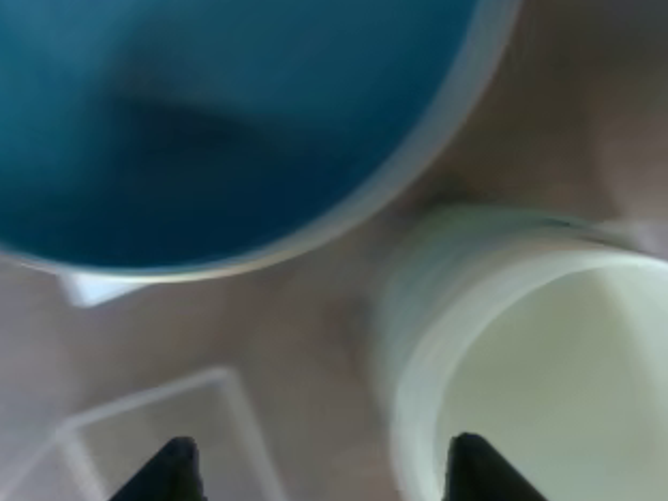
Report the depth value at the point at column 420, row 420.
I'd say 0.290 metres.

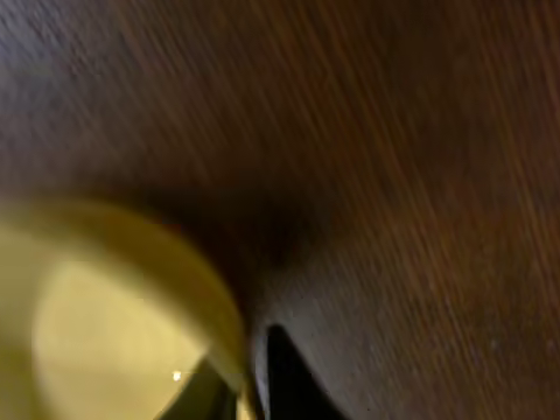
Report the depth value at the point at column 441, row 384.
I'd say 0.122 metres.

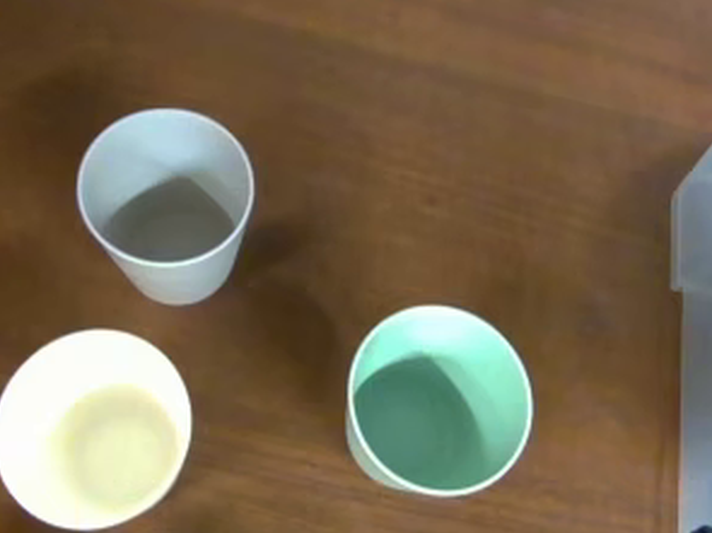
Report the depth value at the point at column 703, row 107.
I'd say 0.501 metres.

